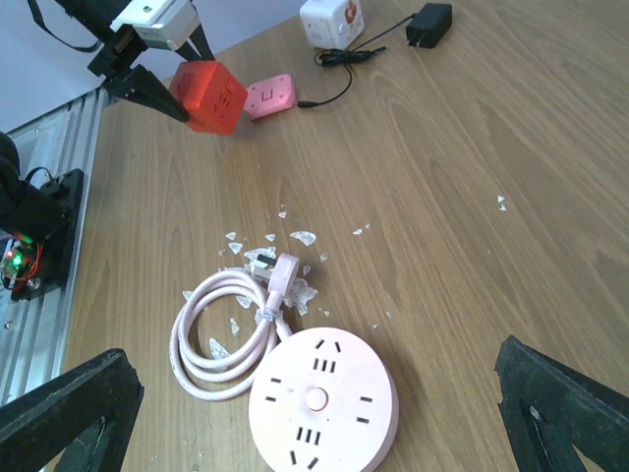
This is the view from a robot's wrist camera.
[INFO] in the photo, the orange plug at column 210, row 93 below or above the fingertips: above
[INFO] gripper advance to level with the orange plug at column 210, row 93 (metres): 0.36
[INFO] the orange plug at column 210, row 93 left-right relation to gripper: left
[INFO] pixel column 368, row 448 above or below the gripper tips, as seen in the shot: below
